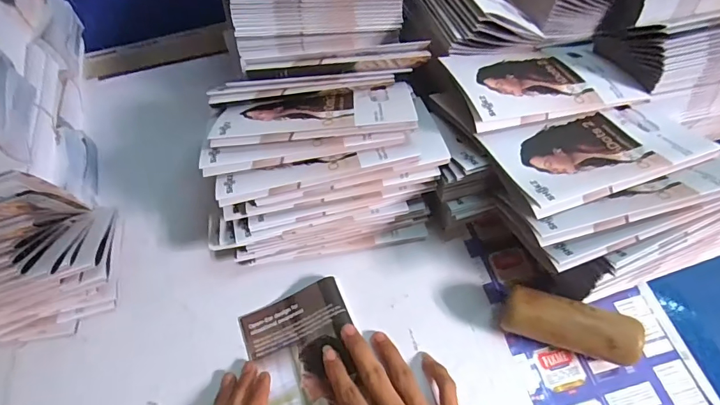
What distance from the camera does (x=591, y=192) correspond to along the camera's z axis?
349 mm

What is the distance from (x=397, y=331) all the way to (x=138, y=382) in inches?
9.35

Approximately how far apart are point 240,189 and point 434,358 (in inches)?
8.75

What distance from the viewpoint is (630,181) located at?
1.150ft

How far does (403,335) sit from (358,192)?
13.5 cm

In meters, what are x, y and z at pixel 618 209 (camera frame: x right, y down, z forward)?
(0.197, 0.005, 0.340)

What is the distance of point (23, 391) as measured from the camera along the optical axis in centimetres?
40.3

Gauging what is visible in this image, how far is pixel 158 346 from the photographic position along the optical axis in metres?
0.412

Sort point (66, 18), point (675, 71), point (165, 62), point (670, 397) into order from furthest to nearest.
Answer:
1. point (165, 62)
2. point (66, 18)
3. point (675, 71)
4. point (670, 397)

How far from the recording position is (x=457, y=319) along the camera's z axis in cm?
40.7

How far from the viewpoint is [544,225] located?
0.333 meters

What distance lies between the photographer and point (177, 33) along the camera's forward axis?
2.134 feet

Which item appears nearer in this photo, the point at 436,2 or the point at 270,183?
the point at 270,183

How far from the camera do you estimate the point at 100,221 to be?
447 mm

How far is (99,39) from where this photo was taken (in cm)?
62.2

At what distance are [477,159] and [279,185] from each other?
17.4cm

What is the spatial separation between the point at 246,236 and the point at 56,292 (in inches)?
7.38

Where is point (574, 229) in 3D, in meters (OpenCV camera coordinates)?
(0.160, 0.020, 0.332)

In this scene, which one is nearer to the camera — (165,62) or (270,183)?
(270,183)

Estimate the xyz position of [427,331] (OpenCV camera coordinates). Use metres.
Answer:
(0.062, 0.117, 0.402)

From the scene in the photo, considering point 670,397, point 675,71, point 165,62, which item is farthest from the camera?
point 165,62

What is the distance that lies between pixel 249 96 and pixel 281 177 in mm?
96

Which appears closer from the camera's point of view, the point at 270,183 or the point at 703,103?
the point at 270,183
